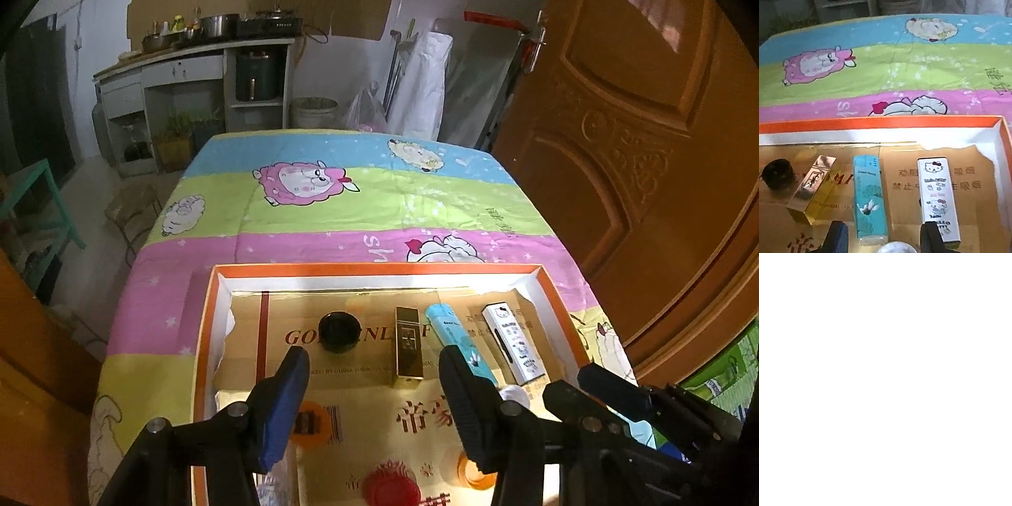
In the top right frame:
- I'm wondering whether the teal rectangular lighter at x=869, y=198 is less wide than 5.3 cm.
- Yep
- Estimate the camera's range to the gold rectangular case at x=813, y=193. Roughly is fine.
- From the lens, the gold rectangular case at x=813, y=193 is about 20 cm away.
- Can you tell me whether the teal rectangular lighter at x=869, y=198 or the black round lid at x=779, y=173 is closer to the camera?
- Between the teal rectangular lighter at x=869, y=198 and the black round lid at x=779, y=173, the one that comes first in depth is the teal rectangular lighter.
